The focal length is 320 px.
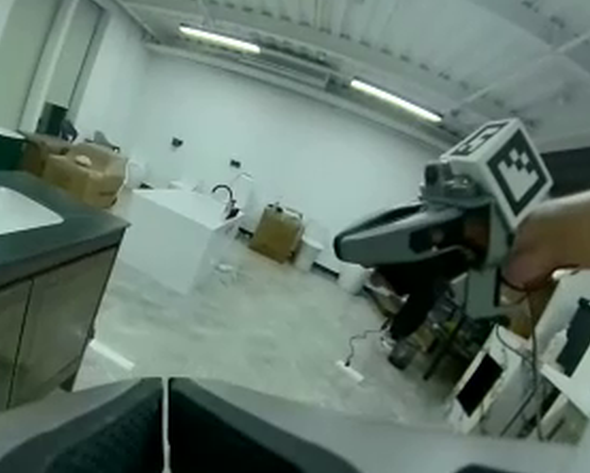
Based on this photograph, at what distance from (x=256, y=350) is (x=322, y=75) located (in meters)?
3.967

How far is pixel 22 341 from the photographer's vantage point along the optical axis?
0.560m

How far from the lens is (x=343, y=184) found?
524.1 centimetres

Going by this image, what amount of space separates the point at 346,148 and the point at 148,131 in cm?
329.3

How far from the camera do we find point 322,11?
10.402 feet

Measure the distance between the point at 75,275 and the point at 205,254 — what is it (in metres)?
1.666

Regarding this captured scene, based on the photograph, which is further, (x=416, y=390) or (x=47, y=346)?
(x=416, y=390)

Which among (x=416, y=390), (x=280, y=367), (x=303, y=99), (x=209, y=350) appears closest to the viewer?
(x=209, y=350)

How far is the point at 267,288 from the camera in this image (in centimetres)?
344.0

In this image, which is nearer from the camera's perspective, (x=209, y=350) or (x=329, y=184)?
(x=209, y=350)

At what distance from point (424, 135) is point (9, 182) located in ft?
17.111

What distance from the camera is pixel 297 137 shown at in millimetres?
5093

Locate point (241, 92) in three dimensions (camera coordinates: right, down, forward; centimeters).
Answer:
(-74.2, -232.3, 493.9)

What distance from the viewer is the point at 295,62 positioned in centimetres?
438.9

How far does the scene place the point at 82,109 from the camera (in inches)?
143.45

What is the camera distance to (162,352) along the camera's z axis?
1.580m

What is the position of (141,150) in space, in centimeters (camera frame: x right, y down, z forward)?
(-256.5, -152.3, 499.9)

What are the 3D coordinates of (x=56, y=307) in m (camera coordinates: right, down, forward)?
(-0.599, 0.204, 0.670)

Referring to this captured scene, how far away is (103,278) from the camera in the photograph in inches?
35.38

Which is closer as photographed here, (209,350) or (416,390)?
(209,350)

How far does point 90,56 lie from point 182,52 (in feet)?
5.044

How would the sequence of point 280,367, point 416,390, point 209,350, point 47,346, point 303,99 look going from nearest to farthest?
point 47,346
point 209,350
point 280,367
point 416,390
point 303,99

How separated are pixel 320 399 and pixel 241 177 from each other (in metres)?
3.848
